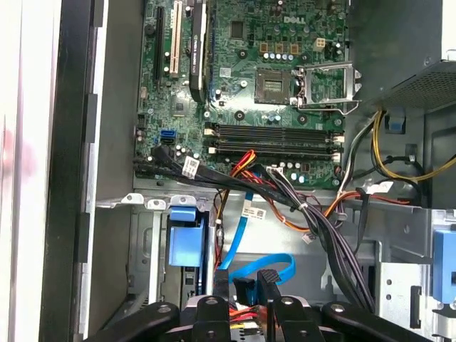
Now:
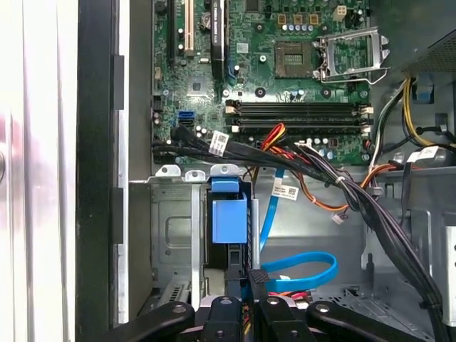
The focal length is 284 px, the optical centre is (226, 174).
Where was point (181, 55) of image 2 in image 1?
[167, 77]
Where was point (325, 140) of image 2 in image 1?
[297, 165]
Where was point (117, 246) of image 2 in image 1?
[81, 265]
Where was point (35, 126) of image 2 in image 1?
[26, 135]
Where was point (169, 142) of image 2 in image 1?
[150, 158]
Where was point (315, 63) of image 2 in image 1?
[294, 91]
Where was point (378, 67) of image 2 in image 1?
[351, 99]
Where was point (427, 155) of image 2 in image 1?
[382, 189]
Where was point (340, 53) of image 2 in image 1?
[317, 82]
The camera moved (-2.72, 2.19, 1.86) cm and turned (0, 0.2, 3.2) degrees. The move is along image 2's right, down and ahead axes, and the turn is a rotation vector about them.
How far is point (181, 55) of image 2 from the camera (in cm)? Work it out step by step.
Match in image 1: (167, 77)
Lens distortion: small
Without the rotation = (167, 77) rotated by (0, -0.2, -3.2) degrees = (161, 80)
Parallax in y = 80 − 55 = 25 px
Pixels from centre = 80 − 174 = -94 px
Depth = (focal length × move down − pixels from centre × move ahead) ÷ parallax = (284 × 2.19 − (-94) × 1.86) ÷ 25 = (621.96 − (-174.84)) ÷ 25 = 796.8 ÷ 25 = 31.9 cm
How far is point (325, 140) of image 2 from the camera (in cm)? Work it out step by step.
Match in image 1: (297, 165)
Lens distortion: small
Without the rotation = (297, 165) rotated by (0, -0.2, -3.2) degrees = (295, 161)
Parallax in x = 295 − 325 = -30 px
Pixels from centre = 295 − 226 = 69 px
Depth = (focal length × move right − pixels from centre × move ahead) ÷ parallax = (284 × (-2.72) − 69 × 1.86) ÷ (-30) = (-772.48 − 128.34) ÷ (-30) = -900.82 ÷ (-30) = 30.0 cm
